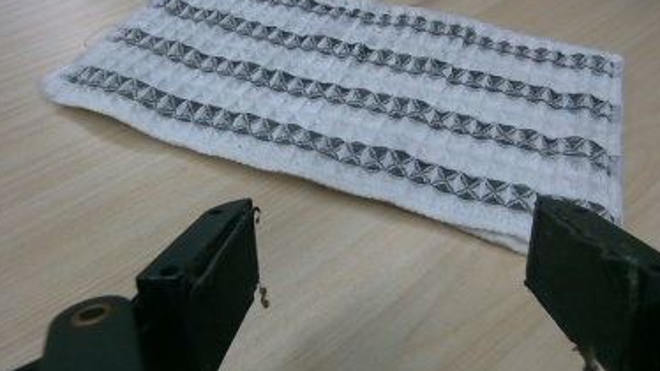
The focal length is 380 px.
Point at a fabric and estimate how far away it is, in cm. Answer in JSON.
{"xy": [440, 113], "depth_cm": 18.2}
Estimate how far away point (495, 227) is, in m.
0.15
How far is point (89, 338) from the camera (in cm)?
5.6
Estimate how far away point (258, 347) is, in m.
0.12
